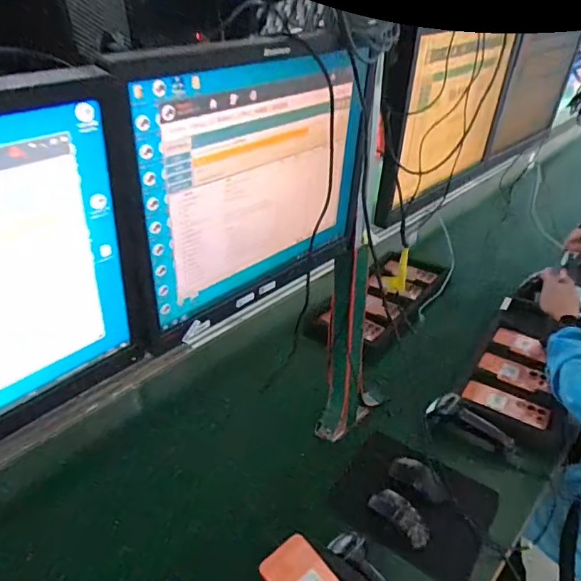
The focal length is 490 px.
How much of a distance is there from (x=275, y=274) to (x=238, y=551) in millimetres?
403

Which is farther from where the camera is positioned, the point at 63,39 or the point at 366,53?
the point at 366,53

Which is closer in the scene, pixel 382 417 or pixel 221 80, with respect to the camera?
pixel 221 80

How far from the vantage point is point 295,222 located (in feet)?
2.115

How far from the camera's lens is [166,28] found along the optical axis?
0.565m

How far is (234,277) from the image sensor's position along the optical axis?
0.612 m

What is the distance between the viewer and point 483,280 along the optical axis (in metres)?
1.429

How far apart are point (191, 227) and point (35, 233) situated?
15.6cm

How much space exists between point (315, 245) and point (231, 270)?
0.510ft

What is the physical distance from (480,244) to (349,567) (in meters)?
1.017

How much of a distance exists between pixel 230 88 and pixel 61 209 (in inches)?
8.25

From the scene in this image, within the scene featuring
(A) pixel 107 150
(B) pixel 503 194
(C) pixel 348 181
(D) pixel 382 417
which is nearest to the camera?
(A) pixel 107 150

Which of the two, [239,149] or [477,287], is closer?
[239,149]

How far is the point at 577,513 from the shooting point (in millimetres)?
1072

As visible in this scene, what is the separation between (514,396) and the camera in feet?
3.601

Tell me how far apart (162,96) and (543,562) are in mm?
1582

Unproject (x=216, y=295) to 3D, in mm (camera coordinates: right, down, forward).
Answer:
(-91, 6, 601)

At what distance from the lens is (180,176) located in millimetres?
478

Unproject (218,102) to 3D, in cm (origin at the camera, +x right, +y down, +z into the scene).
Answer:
(-7.0, -18.1, 47.0)

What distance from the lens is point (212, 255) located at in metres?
0.570

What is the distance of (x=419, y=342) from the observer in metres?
1.232

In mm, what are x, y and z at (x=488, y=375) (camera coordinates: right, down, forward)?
(465, 199, 1143)

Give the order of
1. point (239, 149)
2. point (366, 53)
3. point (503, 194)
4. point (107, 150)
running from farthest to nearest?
point (503, 194)
point (366, 53)
point (239, 149)
point (107, 150)
